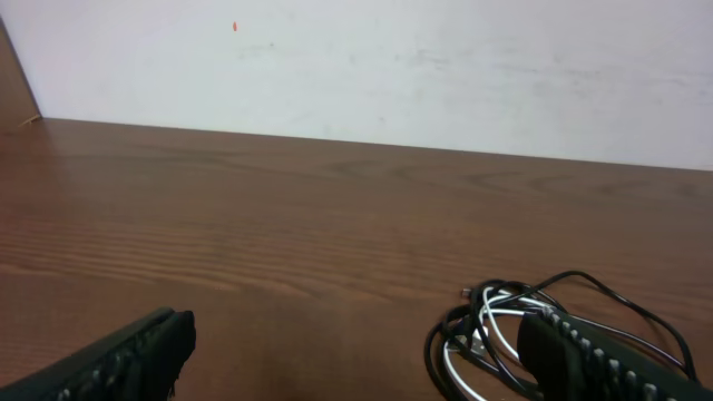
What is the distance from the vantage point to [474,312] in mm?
286

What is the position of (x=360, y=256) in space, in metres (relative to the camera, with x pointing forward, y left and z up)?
(0.360, -0.001, -0.055)

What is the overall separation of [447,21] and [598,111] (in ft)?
0.911

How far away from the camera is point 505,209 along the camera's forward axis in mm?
455

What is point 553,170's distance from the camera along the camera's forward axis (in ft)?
1.833

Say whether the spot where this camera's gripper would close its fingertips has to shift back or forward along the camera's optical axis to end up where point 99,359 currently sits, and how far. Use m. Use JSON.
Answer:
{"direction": "back", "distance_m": 0.030}

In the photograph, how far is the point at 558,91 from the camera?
53.5 cm

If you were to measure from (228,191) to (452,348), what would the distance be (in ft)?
1.022

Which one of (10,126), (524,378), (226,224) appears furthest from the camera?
(10,126)

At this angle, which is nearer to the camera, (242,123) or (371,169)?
(371,169)

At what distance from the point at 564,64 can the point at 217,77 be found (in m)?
0.504

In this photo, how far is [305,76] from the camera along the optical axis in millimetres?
529

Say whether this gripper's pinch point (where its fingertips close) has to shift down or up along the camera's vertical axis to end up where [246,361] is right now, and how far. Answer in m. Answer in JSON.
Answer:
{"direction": "down", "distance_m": 0.080}

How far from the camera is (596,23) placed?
0.486m

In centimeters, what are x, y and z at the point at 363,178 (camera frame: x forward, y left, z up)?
(49.2, -0.6, 3.1)

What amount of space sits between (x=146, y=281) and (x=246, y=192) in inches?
6.39

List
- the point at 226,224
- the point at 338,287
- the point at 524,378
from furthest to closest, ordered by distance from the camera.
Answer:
the point at 226,224, the point at 338,287, the point at 524,378

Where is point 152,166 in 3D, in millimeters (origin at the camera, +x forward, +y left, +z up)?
(479, 276, 46)

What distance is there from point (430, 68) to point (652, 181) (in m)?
0.389

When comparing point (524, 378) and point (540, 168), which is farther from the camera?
point (540, 168)

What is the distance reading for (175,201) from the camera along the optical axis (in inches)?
16.36

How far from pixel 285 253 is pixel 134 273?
13.3 centimetres

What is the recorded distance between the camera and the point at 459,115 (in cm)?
55.8

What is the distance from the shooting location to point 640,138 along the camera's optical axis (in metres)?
0.572

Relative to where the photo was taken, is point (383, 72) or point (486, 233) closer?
point (486, 233)

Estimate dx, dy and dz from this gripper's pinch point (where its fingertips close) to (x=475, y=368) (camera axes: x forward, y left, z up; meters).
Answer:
(0.173, -0.087, -0.091)

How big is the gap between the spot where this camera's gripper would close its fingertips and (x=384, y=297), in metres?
0.228
